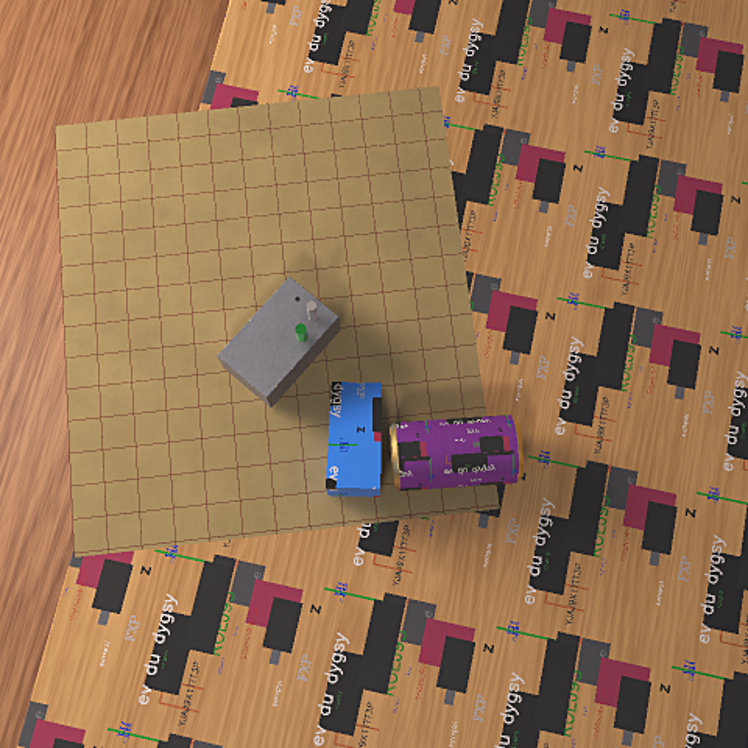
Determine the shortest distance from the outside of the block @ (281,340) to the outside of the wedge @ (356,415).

2.9 centimetres.

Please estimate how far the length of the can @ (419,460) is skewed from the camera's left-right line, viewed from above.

4 degrees.

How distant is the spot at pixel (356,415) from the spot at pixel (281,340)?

10.4 centimetres.

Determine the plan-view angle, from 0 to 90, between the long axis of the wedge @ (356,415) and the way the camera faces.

0 degrees.

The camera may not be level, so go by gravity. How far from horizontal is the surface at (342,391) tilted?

28 degrees.

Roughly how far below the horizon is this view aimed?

76 degrees.

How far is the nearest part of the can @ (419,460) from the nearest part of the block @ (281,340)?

10.8 centimetres.

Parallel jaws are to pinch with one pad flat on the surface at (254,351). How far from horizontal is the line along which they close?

90 degrees.

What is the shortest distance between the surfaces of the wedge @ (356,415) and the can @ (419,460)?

0.8 centimetres.

